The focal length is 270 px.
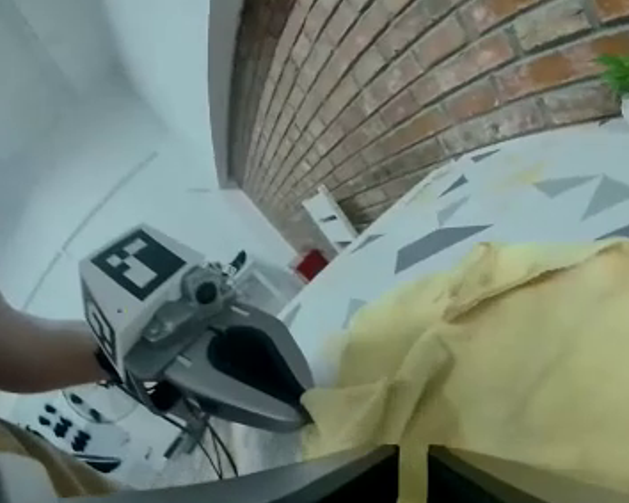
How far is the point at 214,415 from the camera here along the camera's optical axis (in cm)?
17.4

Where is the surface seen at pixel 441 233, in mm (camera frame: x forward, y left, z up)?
(284, -140, 25)

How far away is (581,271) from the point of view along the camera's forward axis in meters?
0.100

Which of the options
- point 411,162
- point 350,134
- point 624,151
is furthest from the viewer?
point 350,134

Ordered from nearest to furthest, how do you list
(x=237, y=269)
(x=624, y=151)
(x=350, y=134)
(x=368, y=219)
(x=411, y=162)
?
(x=624, y=151)
(x=411, y=162)
(x=350, y=134)
(x=368, y=219)
(x=237, y=269)

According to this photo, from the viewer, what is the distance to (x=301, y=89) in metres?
0.829

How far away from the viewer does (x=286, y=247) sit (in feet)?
8.538

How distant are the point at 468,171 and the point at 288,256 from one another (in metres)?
2.251

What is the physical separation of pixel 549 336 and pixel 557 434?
0.051 metres

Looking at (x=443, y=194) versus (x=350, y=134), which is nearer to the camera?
(x=443, y=194)

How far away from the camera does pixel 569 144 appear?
0.244 m

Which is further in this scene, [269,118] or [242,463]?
[269,118]

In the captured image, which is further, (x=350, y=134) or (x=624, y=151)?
(x=350, y=134)

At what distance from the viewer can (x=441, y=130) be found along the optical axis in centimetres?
51.1

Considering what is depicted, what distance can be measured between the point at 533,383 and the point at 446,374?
46mm

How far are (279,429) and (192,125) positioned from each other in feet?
5.955

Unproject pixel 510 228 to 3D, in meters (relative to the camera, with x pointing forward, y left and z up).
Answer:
(0.196, -0.168, 0.029)

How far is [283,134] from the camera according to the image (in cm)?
114.0

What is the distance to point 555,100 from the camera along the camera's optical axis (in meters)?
0.281

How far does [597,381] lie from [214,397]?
8.34 inches

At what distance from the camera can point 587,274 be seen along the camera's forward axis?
96mm

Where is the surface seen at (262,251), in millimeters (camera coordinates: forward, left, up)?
(2574, 475, 5)

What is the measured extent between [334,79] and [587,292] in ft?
2.472
